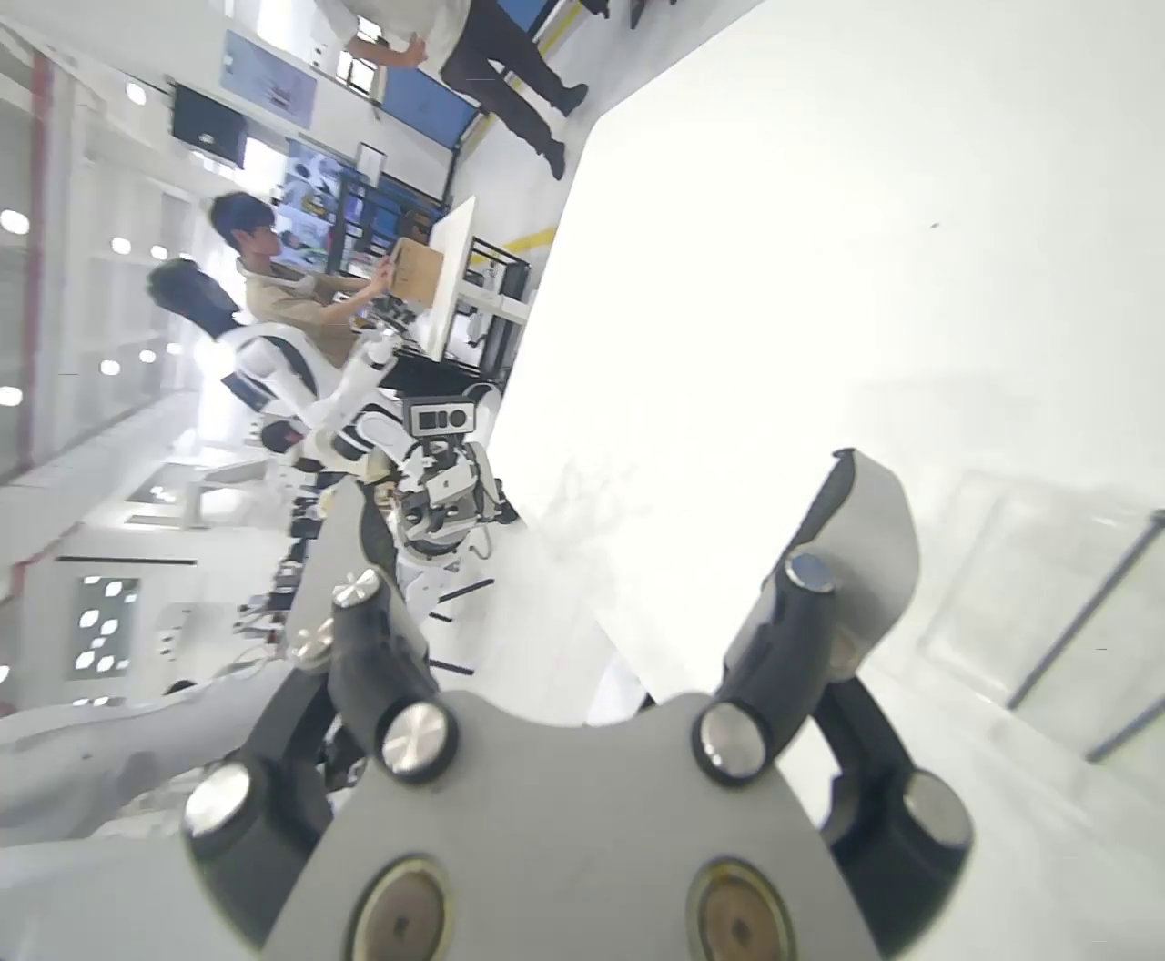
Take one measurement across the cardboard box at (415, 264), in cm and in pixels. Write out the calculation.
Real size ≈ 22.7 cm
Edge pixels: (407, 301), (420, 243)
Size in the image = √((420 − 407)² + (301 − 243)²) = 59 px
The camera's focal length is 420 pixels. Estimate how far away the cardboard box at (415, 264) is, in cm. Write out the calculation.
Distance = focal length × real size / size in the image = 420 × 22.7 / 59 = 161.6 cm
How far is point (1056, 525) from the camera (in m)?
0.172
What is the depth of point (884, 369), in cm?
23.6
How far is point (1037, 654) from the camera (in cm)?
17.0
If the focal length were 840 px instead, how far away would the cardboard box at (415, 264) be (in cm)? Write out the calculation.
Distance = focal length × real size / size in the image = 840 × 22.7 / 59 = 323.2 cm
